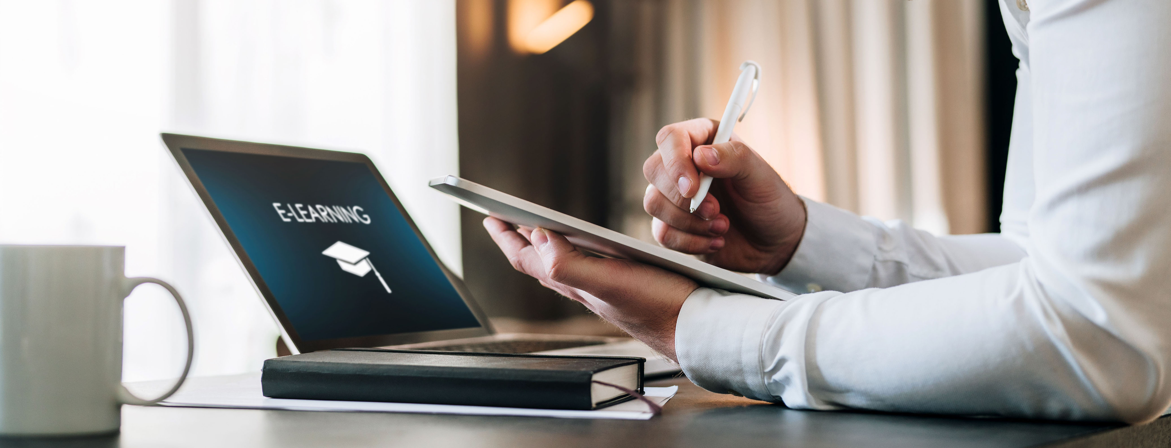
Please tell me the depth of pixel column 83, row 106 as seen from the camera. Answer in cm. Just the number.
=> 96.7
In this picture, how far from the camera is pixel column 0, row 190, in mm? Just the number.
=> 916
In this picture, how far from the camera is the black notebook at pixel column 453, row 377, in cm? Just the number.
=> 44.9
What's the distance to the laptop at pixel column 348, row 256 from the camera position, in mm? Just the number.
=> 684
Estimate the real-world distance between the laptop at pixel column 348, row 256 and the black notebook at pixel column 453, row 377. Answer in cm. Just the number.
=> 26.1
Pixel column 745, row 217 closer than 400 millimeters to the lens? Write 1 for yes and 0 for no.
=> 0
